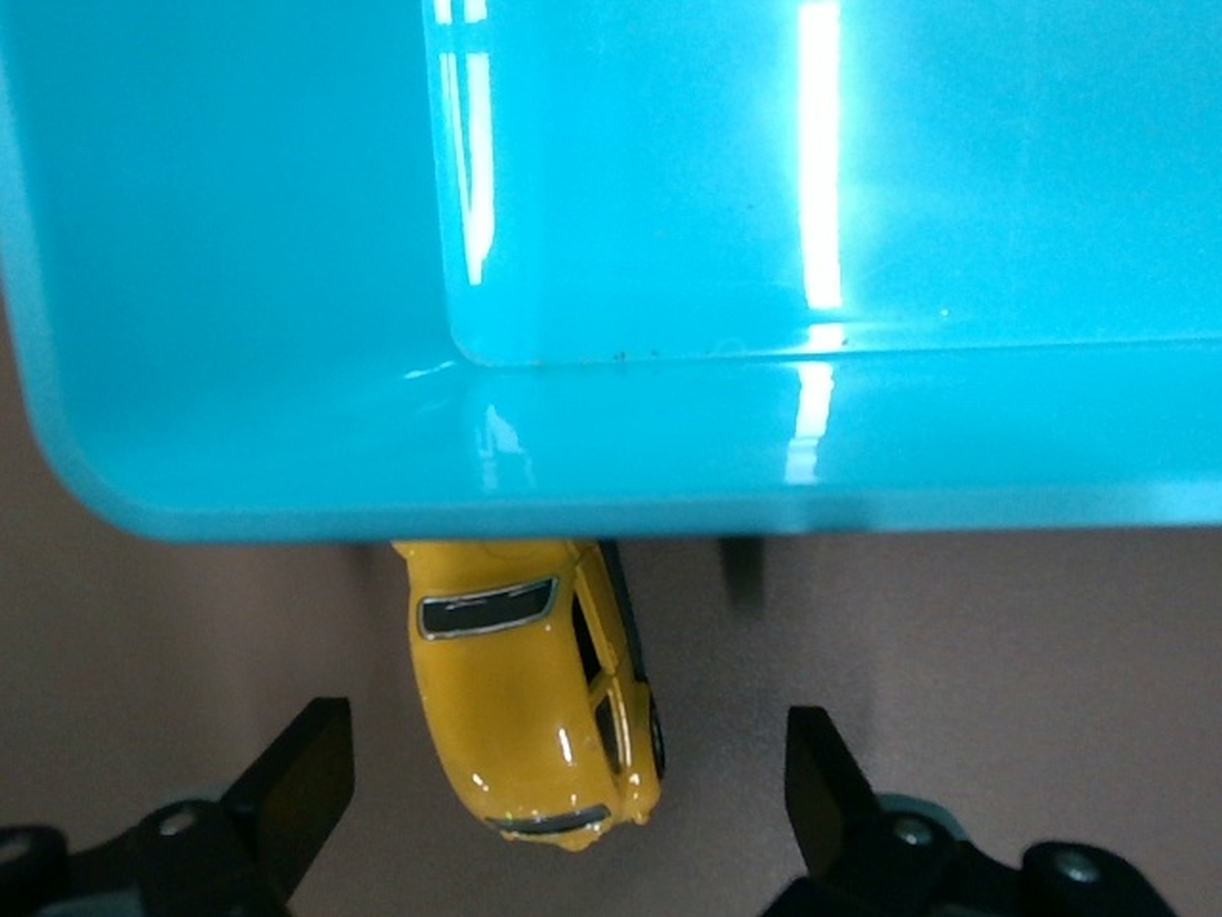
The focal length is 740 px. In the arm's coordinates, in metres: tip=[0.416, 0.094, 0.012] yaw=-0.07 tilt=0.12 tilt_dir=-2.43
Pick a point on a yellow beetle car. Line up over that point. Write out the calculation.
Yellow beetle car: at (537, 698)
Where the gripper would land: (570, 746)
Gap right in the image ≈ -0.007 m
Gap up in the image ≈ 0.013 m
Image right, in the arm's axes = (cos(yaw), sin(yaw)) = (cos(-0.07), sin(-0.07)) = (0.998, -0.070)
Image up, in the arm's axes = (-sin(yaw), cos(yaw)) = (0.070, 0.998)
Move = gap right * image right + gap up * image up = -0.007 * (0.998, -0.070) + 0.013 * (0.070, 0.998) = (-0.006, 0.013) m
New position = tip + move = (0.416, 0.094) + (-0.006, 0.013) = (0.410, 0.107) m
Distance to move = sqrt((-0.006)^2 + 0.013^2) = 0.014 m
Lined up to begin with (within 0.02 m)? 0.014 < 0.02, so yes
